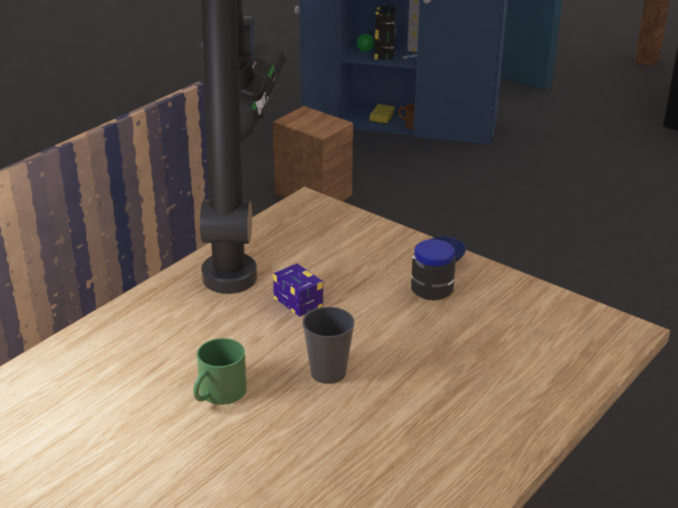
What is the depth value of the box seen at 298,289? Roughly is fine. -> 7 ft
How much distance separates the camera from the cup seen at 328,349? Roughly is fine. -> 6 ft
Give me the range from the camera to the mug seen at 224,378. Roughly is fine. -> 6 ft
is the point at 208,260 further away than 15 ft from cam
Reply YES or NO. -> NO
